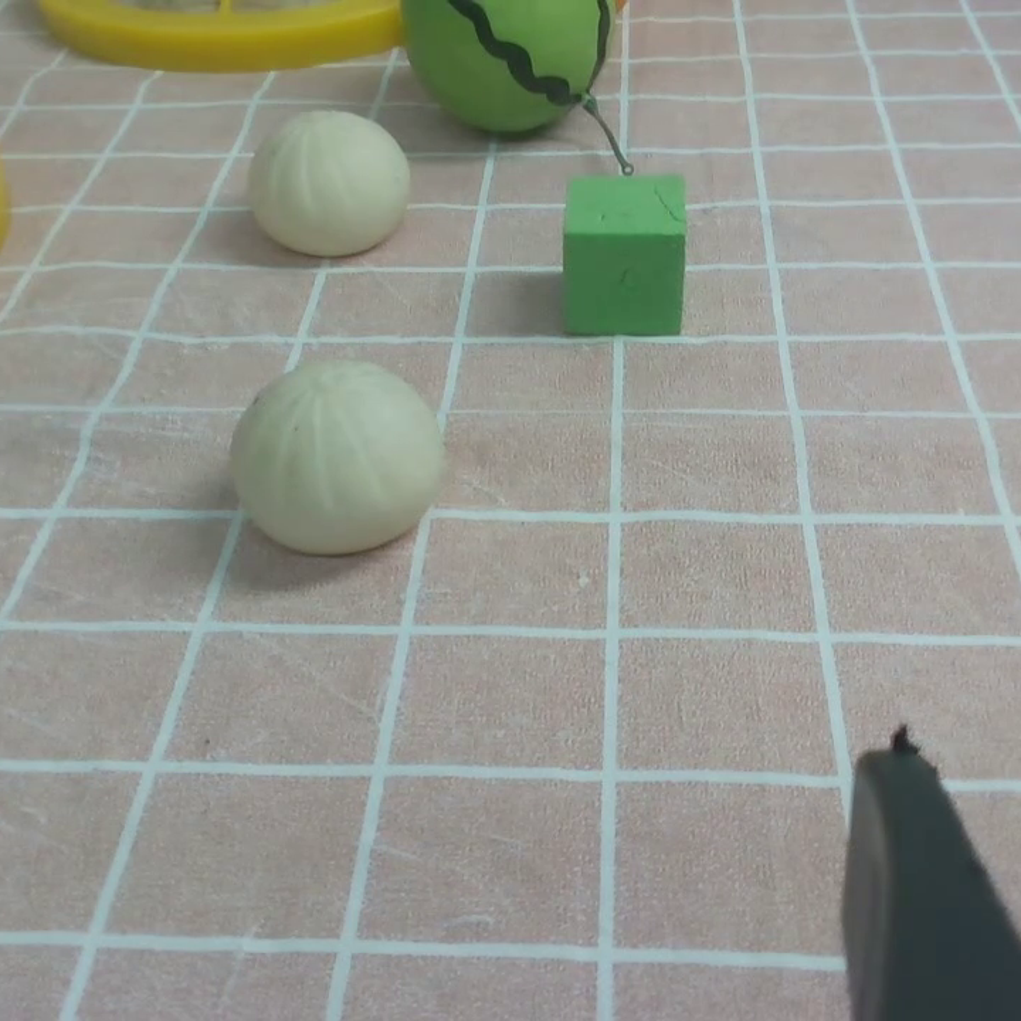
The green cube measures 36 mm across.
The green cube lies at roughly 385 mm from the camera.
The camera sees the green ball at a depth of 450 mm.
